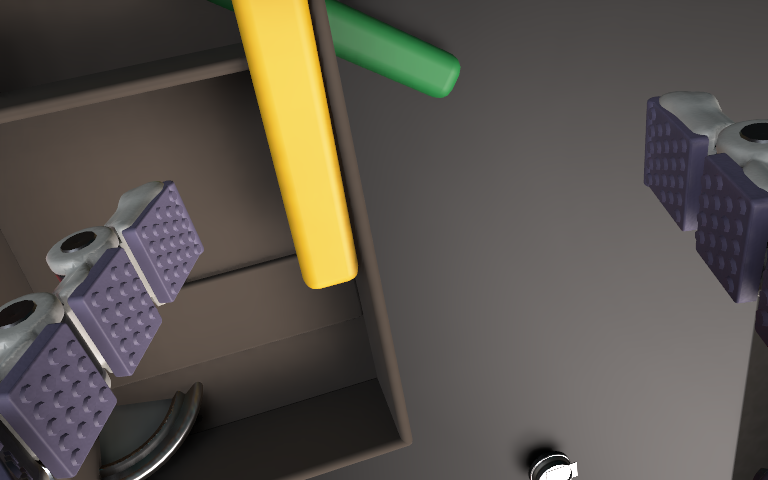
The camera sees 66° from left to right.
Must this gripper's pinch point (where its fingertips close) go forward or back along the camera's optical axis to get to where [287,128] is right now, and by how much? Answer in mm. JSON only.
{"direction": "forward", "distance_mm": 67}

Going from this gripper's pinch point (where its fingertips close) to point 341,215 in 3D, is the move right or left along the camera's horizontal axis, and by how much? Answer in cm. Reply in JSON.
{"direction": "left", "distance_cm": 2.3}

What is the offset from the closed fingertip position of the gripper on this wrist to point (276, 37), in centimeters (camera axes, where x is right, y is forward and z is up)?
(-4.2, 5.1, 5.4)

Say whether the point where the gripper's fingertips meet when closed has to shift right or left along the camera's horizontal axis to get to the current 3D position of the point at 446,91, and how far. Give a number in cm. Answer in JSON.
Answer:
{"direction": "right", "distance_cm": 2.5}

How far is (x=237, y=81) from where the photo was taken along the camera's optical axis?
10.21 inches

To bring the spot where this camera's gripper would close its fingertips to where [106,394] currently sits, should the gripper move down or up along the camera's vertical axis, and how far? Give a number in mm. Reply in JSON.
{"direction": "down", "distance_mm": 45}

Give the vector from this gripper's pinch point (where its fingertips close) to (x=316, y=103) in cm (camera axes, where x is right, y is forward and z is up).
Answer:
(-3.0, 6.6, 3.5)

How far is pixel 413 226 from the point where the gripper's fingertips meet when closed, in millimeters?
173

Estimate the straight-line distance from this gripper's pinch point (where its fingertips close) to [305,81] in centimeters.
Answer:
8.1

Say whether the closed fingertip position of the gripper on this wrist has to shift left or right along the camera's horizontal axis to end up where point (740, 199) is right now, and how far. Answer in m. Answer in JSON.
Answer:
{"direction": "right", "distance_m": 0.054}

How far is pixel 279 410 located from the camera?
333 millimetres

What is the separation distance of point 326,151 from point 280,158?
0.058 feet

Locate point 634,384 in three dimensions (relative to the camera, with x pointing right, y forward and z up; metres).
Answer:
(0.179, 0.419, -0.103)

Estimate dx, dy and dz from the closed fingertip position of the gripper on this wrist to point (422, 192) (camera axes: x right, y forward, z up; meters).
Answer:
(0.016, 0.166, 0.010)

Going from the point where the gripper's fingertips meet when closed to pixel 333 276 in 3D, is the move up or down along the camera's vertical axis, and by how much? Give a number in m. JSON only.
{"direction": "down", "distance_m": 0.031}

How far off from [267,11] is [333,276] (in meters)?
0.110

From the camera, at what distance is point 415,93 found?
0.291 m

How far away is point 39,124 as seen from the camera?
247mm

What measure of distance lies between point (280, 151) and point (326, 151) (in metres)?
0.017

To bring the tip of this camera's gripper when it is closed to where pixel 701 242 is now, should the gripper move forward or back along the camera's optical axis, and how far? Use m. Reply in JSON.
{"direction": "back", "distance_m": 0.033}
